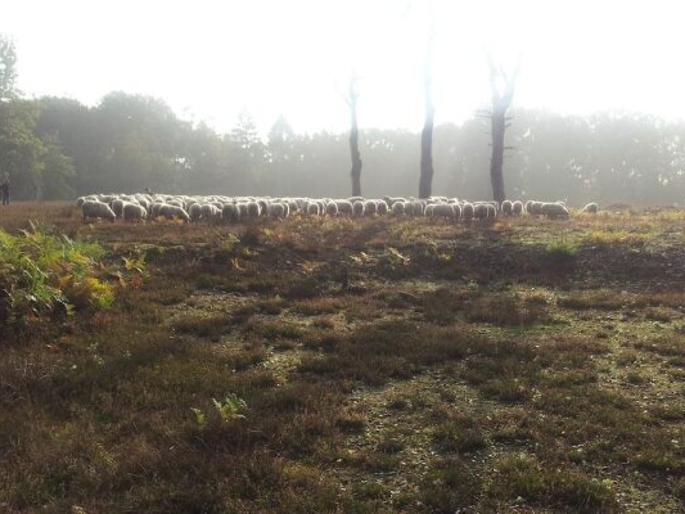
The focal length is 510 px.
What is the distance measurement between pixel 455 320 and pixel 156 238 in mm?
9864

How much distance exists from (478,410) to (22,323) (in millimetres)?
7082

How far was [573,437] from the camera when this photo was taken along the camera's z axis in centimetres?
557

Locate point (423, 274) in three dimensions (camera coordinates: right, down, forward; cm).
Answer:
(222, 48, 1393)

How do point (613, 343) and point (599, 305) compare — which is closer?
point (613, 343)

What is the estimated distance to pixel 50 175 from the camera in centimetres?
6986

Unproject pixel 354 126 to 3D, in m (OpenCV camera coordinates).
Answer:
(0.87, -9.48, 37.22)

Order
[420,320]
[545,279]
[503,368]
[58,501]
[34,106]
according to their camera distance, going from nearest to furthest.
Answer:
[58,501]
[503,368]
[420,320]
[545,279]
[34,106]

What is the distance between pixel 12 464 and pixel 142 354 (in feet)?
8.57

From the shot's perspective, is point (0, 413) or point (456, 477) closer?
point (456, 477)

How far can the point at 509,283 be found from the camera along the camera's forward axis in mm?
13031

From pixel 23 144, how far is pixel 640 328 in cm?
7128

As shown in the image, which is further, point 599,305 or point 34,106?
point 34,106

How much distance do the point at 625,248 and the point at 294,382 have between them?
38.3 ft

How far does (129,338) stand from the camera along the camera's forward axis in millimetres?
8220

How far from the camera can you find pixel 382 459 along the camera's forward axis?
5.23 metres

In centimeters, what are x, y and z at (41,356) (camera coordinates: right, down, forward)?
(-420, 139, 736)

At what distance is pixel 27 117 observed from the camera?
66.5 metres

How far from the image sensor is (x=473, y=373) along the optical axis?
731cm

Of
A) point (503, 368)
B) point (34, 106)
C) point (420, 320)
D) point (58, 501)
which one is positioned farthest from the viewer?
point (34, 106)

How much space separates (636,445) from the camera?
534cm

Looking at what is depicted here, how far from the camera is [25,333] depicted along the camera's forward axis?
26.9 feet

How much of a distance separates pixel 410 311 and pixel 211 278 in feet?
15.7
